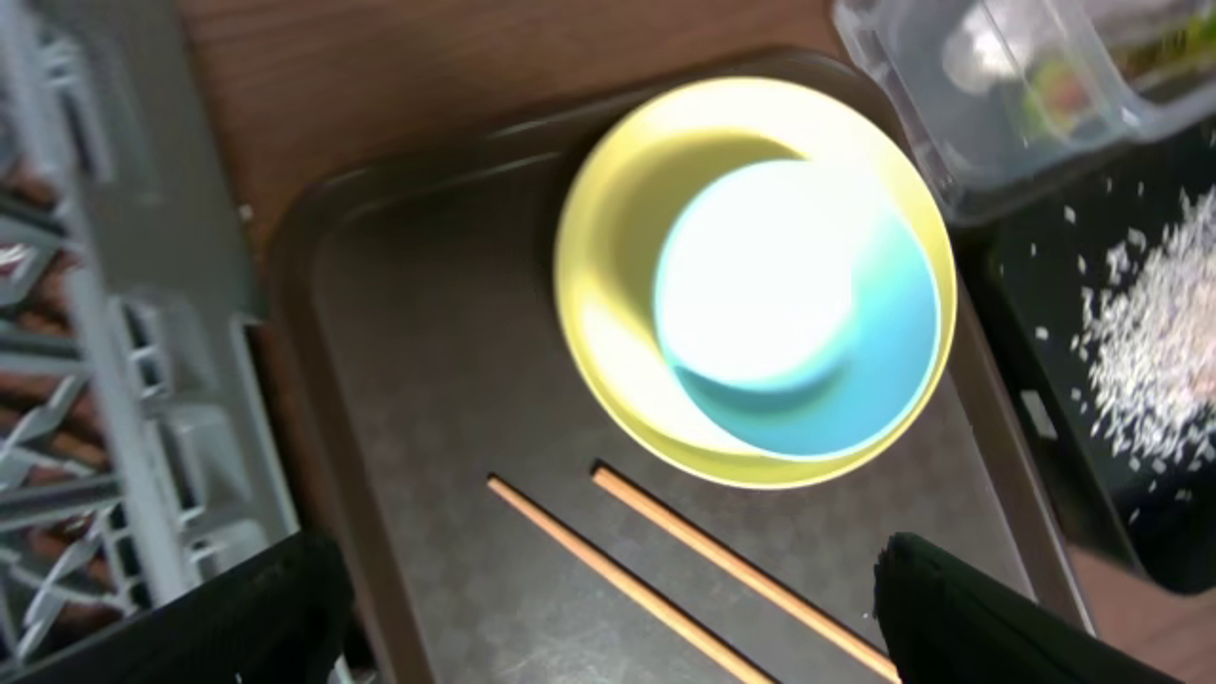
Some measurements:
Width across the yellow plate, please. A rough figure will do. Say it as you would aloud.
seven inches
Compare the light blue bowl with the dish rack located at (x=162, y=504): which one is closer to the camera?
the dish rack
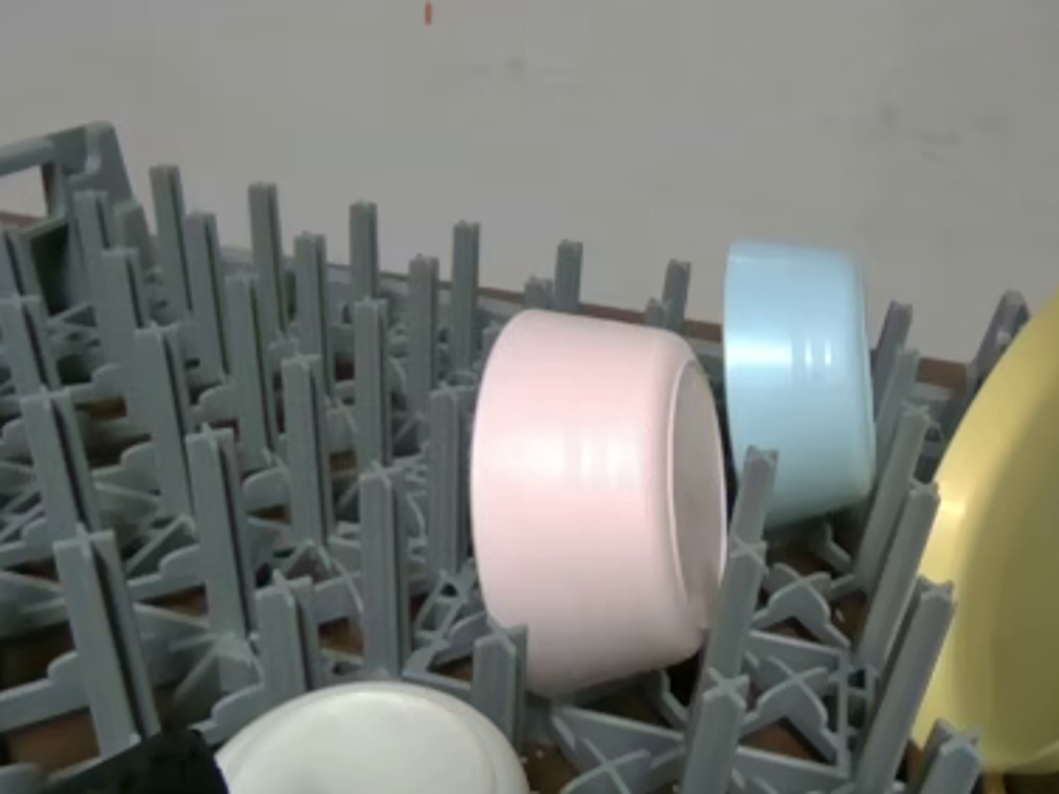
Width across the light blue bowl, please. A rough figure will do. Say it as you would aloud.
two inches
